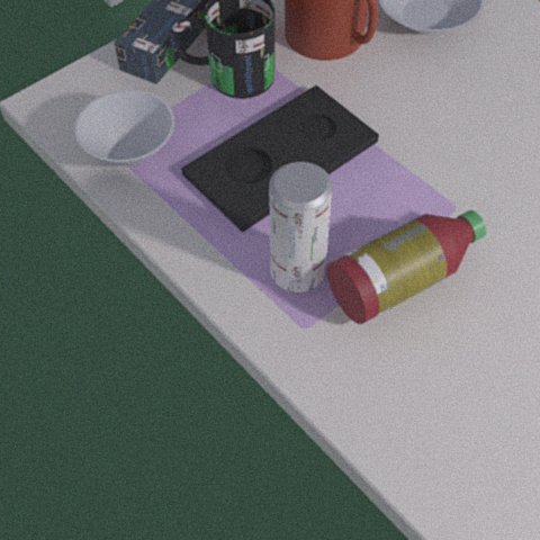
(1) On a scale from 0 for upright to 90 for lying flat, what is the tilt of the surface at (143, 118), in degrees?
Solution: 38
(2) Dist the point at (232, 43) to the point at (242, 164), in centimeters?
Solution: 13
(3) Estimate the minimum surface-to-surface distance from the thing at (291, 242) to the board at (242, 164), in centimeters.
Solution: 5
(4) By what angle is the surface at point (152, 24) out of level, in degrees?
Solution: 0
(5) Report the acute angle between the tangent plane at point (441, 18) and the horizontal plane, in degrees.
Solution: 0
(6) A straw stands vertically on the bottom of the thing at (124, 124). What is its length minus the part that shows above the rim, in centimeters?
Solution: 4
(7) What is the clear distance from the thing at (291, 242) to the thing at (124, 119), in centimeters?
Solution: 16
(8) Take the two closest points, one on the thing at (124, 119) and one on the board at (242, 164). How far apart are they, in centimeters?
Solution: 3
